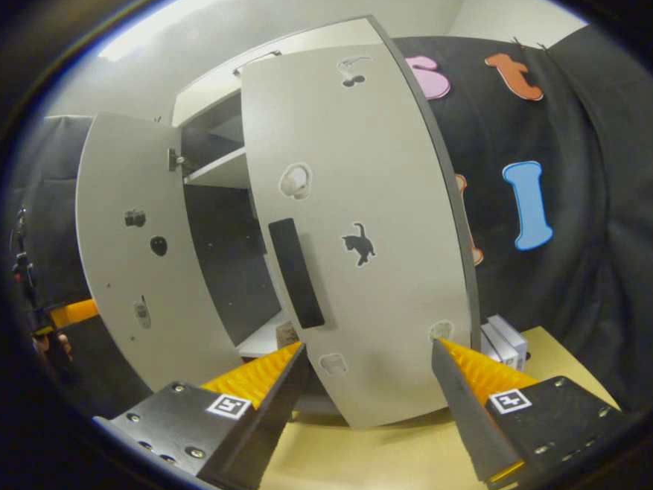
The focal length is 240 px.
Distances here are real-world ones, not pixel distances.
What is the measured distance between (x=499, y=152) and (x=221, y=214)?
810 mm

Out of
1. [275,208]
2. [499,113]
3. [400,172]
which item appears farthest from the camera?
[499,113]

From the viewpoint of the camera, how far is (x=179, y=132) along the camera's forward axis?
44.2cm

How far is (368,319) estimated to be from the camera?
1.131ft

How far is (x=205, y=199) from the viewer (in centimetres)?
54.3

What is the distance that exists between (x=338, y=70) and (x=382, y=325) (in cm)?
47.5

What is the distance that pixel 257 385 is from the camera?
94mm

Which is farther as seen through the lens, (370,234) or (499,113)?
(499,113)

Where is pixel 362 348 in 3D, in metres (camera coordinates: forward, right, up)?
(0.354, 0.053, -0.191)

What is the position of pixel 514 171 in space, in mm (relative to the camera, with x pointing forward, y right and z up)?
(508, 533, 250)

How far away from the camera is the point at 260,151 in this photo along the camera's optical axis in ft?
1.110

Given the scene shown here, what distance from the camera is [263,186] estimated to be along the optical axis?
345 millimetres

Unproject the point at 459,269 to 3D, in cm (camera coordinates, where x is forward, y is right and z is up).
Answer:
(30.7, 19.2, -4.2)

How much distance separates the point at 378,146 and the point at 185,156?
454 millimetres

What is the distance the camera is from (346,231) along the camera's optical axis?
33.2 centimetres

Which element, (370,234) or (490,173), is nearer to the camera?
(370,234)

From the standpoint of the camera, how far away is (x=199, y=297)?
45.1cm

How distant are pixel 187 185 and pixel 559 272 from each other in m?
1.111

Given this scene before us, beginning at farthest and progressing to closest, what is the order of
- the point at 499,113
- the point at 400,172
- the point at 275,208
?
the point at 499,113
the point at 275,208
the point at 400,172

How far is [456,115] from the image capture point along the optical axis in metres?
0.533

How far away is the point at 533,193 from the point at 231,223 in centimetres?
88.6

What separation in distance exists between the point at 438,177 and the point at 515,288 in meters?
0.577

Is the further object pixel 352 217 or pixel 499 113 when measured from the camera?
pixel 499 113
